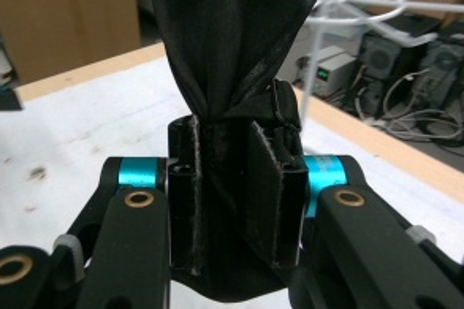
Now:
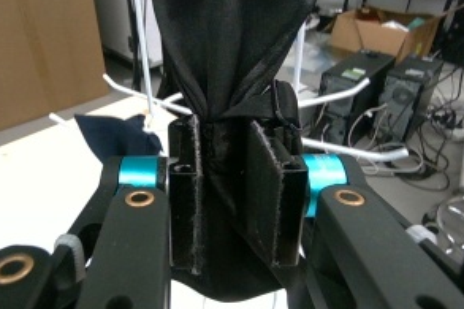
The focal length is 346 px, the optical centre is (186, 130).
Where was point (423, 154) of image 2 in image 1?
[462, 122]
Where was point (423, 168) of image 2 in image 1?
[461, 135]
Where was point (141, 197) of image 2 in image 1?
on the gripper
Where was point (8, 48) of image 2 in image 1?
[47, 0]
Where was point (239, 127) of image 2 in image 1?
moved
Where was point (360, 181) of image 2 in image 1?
on the gripper
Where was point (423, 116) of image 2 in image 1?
out of view
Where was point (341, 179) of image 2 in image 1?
on the gripper
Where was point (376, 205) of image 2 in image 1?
on the gripper
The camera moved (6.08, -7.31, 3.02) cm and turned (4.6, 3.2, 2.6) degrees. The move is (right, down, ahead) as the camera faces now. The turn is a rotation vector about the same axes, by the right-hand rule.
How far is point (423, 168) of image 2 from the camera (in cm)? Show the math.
Same point in image 1: (461, 135)
Lens distortion: small
Without the rotation = (461, 135) rotated by (-4.6, -3.2, -2.6) degrees = (432, 150)
Shift in y = 150 - 168 = -18 px
Pixels from centre = 150 - 130 = 20 px
Depth = (focal length * move down - pixels from centre * move ahead) / shift = (346 * (-7.31) - 20 * 3.02) / (-18) = (-2529.26 - 60.4) / (-18) = -2589.66 / (-18) = 143.9 cm
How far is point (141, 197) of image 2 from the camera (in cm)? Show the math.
Same point in image 1: it moves with the camera, so can't triangulate
Depth by eye: about 7.2 cm
